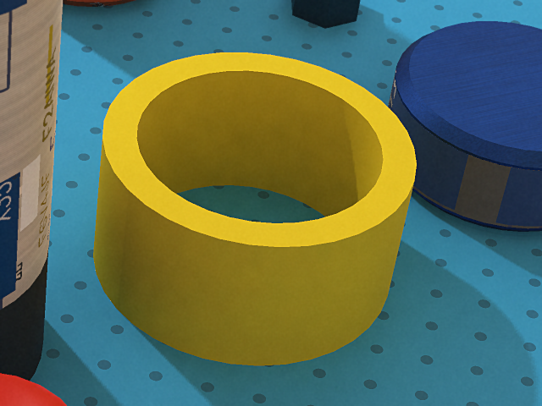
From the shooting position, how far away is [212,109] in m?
0.55

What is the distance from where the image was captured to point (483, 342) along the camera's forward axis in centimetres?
52.4

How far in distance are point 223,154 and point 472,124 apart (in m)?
0.08

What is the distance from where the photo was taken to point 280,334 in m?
0.50

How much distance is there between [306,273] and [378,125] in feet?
0.22

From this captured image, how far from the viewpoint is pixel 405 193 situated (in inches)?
19.67

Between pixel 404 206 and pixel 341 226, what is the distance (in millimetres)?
26

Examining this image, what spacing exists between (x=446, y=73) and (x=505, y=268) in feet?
0.24

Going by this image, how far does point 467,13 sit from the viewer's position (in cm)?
67.4

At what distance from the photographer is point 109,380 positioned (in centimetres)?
49.1

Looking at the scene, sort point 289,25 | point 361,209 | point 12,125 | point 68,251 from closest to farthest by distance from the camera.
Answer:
point 12,125 → point 361,209 → point 68,251 → point 289,25

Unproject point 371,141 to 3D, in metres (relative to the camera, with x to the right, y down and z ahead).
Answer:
(0.032, -0.019, 0.525)

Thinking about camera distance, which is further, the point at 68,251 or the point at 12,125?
the point at 68,251

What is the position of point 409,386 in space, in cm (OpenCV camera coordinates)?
(4.2, 5.6, 50.5)

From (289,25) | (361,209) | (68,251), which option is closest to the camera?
(361,209)

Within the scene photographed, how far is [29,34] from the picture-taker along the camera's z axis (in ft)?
1.31

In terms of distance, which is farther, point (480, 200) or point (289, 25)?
point (289, 25)

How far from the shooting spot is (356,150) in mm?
536

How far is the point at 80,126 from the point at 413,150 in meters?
0.13

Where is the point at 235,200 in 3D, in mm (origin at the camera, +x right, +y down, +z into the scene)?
(-12, -1, 563)

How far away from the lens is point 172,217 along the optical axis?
47.7 cm

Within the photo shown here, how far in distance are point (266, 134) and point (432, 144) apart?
56 millimetres
